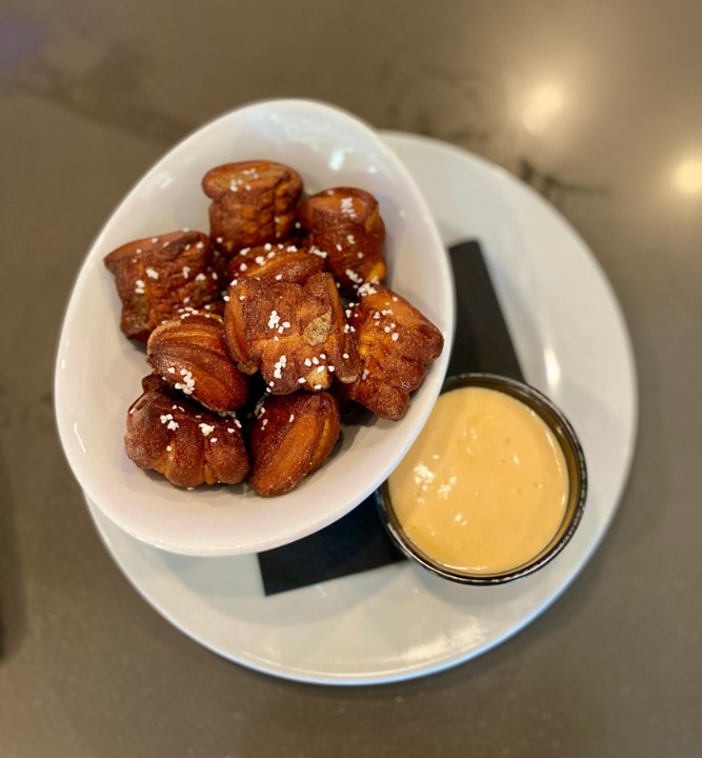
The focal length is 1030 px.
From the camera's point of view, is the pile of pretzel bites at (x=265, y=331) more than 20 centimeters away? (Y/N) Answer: Y
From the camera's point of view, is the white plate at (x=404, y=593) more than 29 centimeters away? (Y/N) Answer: Y
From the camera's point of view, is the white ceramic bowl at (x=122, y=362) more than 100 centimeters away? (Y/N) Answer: N
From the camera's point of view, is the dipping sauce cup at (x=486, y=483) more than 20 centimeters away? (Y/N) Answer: Y
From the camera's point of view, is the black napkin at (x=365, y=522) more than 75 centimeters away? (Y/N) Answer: N
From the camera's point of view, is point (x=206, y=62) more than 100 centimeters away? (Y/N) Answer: N
